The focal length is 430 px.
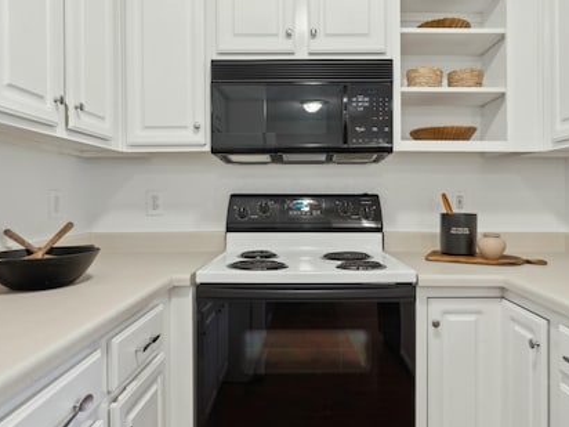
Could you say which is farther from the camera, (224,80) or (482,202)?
(482,202)

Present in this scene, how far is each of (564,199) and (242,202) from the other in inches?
64.9

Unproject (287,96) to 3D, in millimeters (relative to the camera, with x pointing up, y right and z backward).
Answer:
(504, 16, -1824)

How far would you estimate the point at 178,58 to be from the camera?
1.87m

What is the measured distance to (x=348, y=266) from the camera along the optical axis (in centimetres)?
169

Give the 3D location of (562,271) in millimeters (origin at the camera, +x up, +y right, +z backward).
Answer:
(-217, 1051, -1600)

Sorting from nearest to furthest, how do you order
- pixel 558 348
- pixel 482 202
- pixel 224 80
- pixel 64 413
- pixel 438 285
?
pixel 64 413
pixel 558 348
pixel 438 285
pixel 224 80
pixel 482 202

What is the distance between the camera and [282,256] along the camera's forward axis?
79.4 inches

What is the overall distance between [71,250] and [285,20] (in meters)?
1.26

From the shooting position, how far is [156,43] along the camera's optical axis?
6.12 ft

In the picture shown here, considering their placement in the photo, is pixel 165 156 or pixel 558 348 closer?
pixel 558 348

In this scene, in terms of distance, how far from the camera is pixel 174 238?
7.32 ft

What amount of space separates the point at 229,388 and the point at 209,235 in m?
0.84

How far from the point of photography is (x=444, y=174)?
2186 millimetres

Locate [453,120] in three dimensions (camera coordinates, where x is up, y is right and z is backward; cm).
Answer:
(48, 88, -218)

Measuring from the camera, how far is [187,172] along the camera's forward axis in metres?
2.24

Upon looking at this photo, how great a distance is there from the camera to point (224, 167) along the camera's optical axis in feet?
7.32

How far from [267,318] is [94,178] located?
1271 millimetres

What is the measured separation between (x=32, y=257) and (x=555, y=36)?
2.10 m

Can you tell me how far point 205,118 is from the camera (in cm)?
187

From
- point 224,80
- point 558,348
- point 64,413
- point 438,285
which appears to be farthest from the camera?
point 224,80

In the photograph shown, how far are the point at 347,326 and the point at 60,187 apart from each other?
4.62 ft

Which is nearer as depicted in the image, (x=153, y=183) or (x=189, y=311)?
(x=189, y=311)
